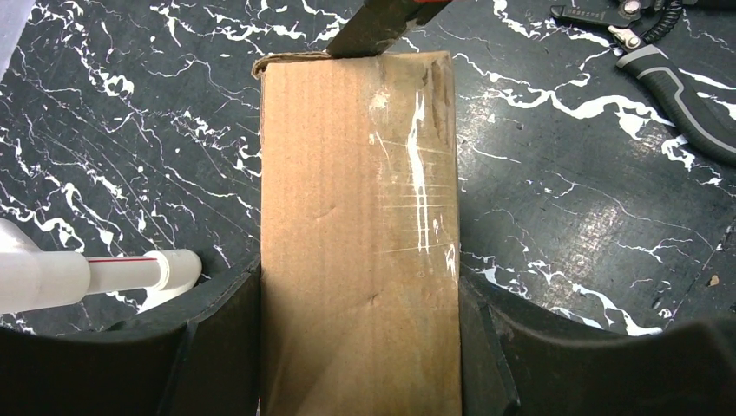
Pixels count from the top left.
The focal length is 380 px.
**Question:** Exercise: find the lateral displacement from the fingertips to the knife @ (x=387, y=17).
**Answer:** 0.9 cm right.

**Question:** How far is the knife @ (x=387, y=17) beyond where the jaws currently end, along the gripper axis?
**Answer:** About 1.9 cm.

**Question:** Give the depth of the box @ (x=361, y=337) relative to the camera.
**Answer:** About 11.0 cm.

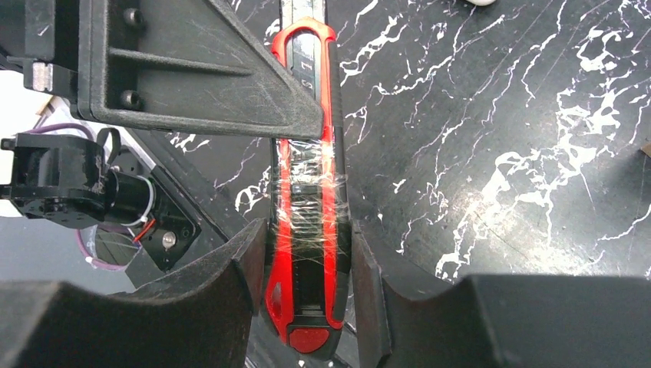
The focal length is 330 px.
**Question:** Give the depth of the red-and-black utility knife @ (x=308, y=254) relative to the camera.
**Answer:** About 13.4 cm.

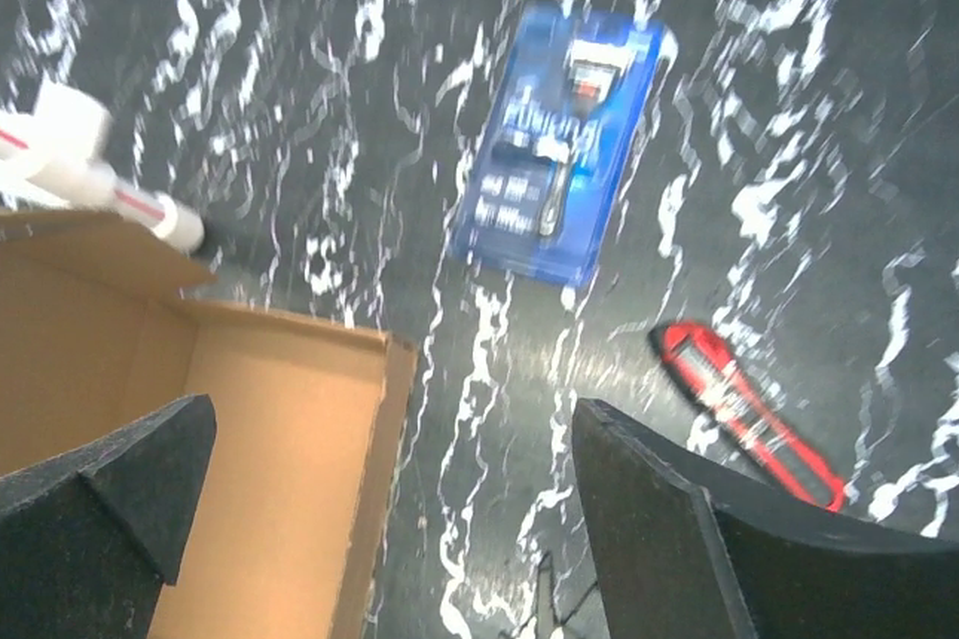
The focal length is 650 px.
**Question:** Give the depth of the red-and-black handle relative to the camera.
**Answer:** About 40.4 cm.

